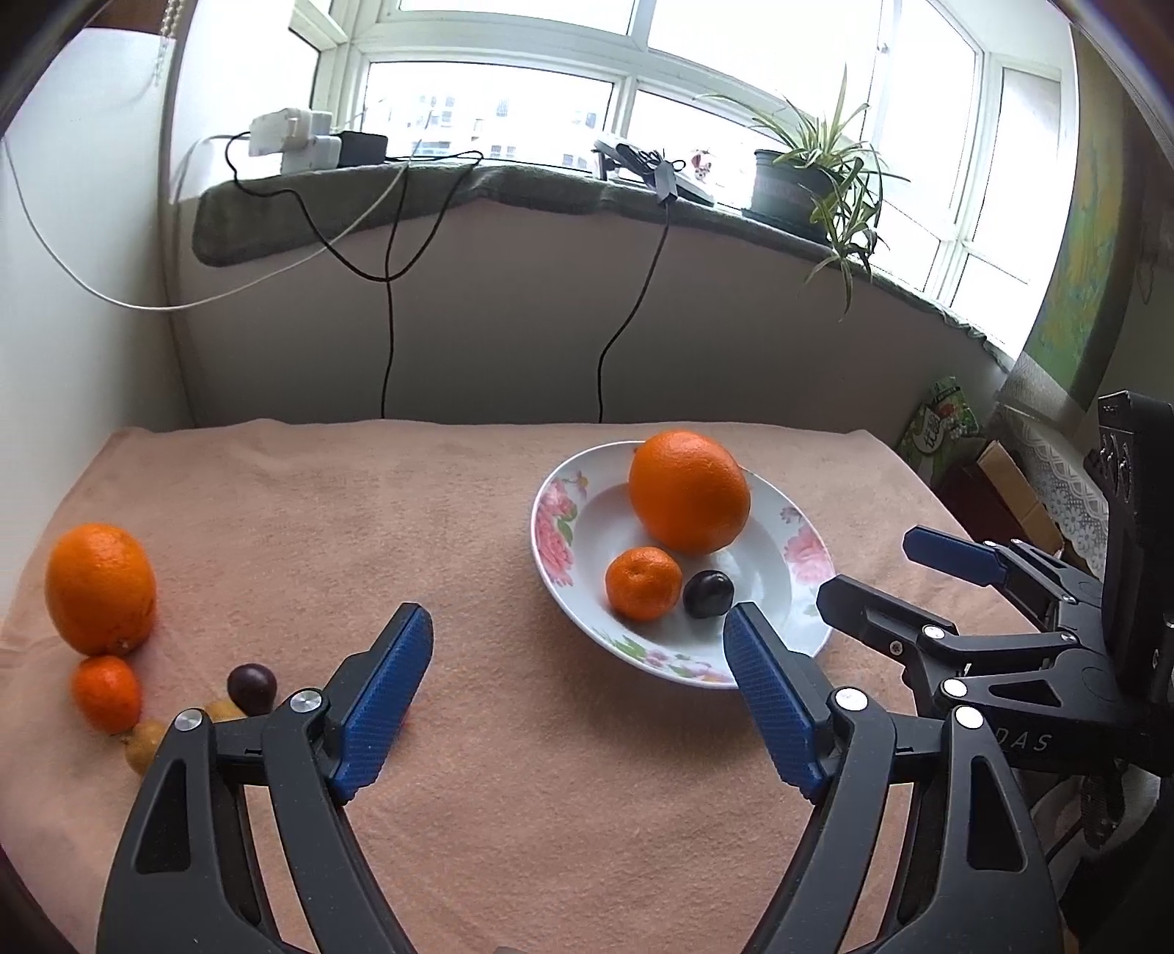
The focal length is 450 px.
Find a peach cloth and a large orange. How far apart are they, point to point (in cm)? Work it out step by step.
Peach cloth: pixel (556, 796), depth ≈ 15.0 cm
Large orange: pixel (687, 485), depth ≈ 23.2 cm
Gap in the image plane ≈ 14.1 cm
Depth gap = 23.2 − 15.0 = 8.2 cm
Distance = √(gap in the image plane² + depth gap²) = √(14.1² + 8.2²) = 16.3 cm
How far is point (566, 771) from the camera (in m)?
0.159
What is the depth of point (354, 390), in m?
0.428
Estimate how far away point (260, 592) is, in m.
0.192
